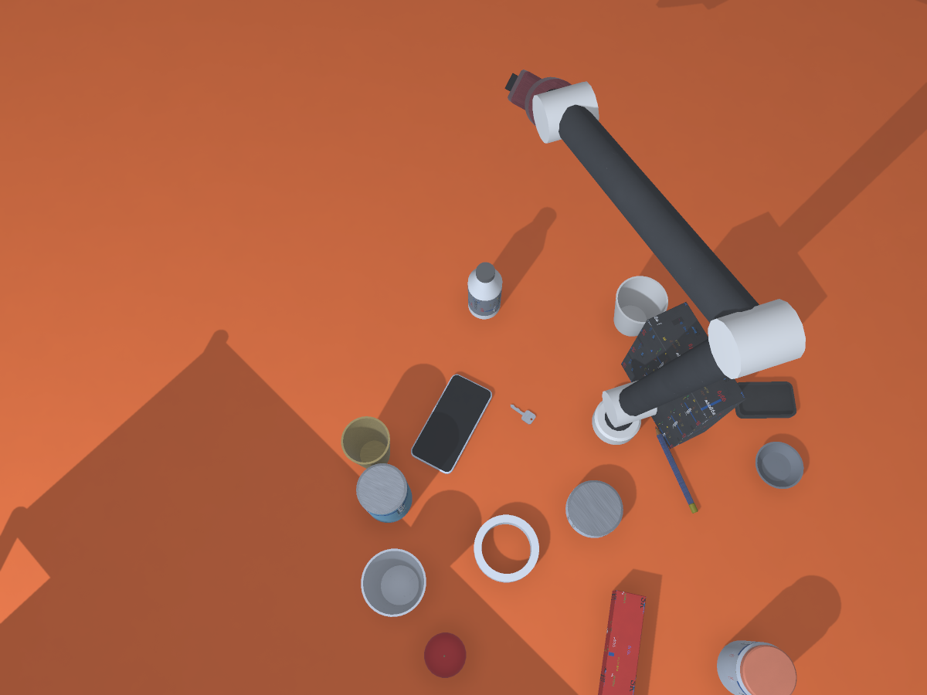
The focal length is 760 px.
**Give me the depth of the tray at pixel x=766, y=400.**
1247 mm, roughly.

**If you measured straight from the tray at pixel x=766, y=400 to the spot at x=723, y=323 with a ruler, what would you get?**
roughly 652 mm

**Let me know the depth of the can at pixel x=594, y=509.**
Its depth is about 1159 mm.

